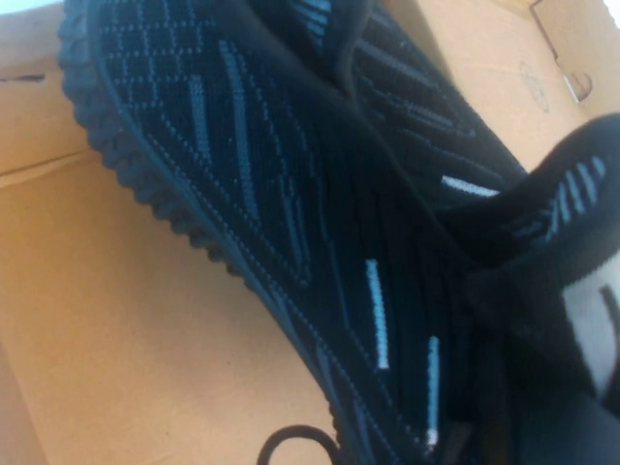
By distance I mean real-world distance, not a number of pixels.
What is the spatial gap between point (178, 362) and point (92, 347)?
43 millimetres

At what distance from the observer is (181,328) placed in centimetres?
30.4

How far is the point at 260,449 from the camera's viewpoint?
300 mm

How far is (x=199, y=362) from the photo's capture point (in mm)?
302

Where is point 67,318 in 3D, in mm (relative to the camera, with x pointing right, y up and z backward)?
(-117, -39, -292)

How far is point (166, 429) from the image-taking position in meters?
0.291

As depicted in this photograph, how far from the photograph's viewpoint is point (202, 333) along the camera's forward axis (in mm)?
306

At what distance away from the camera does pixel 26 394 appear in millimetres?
280

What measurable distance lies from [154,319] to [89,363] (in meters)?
0.037

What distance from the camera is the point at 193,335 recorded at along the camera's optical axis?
1.000ft

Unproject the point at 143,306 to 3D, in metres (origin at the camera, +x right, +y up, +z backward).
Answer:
(-0.082, -0.035, -0.302)

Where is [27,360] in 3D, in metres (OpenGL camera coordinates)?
(-0.132, -0.059, -0.283)

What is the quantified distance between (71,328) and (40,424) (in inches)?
1.82

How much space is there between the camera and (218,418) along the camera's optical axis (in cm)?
29.9

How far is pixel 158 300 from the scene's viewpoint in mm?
305
